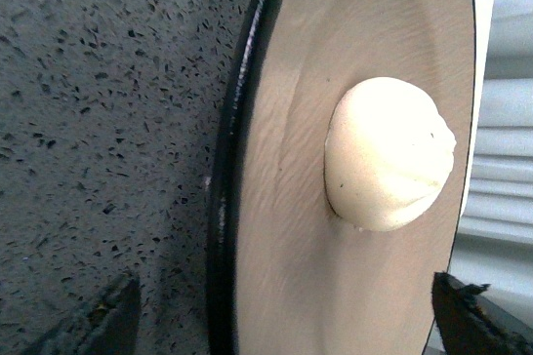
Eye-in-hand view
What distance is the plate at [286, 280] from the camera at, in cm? 12.9
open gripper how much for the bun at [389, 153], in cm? 4.5
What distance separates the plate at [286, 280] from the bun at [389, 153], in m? 0.053
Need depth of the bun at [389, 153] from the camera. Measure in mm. 125
